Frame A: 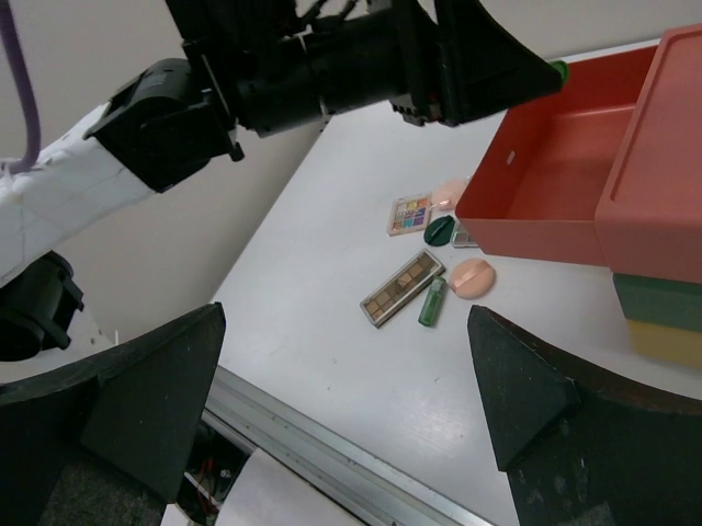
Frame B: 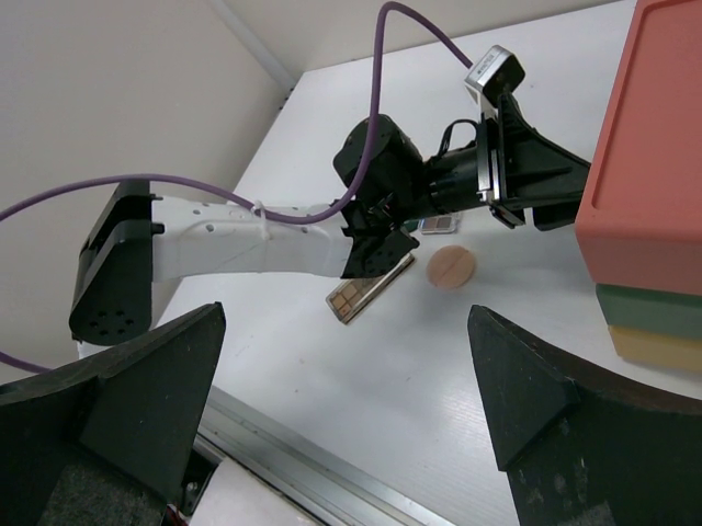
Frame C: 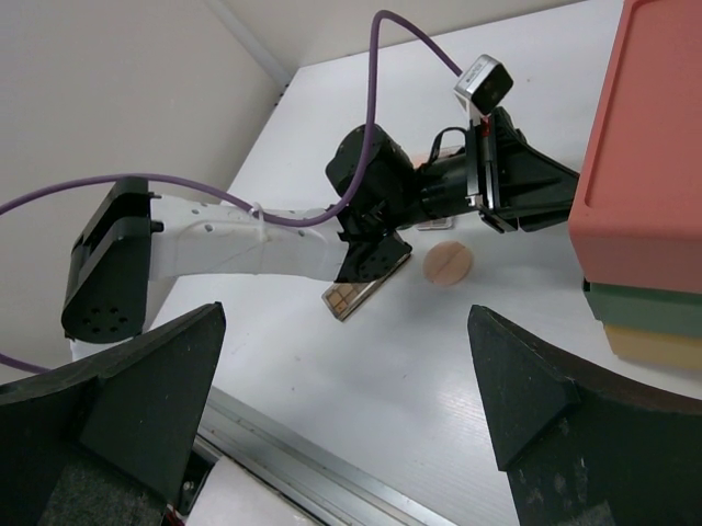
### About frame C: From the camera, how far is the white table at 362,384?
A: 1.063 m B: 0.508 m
B

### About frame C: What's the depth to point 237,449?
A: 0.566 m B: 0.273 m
A

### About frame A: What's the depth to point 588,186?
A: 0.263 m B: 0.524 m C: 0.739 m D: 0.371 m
D

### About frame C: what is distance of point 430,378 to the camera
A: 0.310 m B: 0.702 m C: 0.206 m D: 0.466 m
D

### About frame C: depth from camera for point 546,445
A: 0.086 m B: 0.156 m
A

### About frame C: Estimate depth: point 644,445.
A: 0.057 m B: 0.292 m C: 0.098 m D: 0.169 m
A

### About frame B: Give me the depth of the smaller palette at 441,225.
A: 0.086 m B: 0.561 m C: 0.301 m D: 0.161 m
B

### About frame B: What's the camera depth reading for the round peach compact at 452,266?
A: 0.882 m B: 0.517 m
B

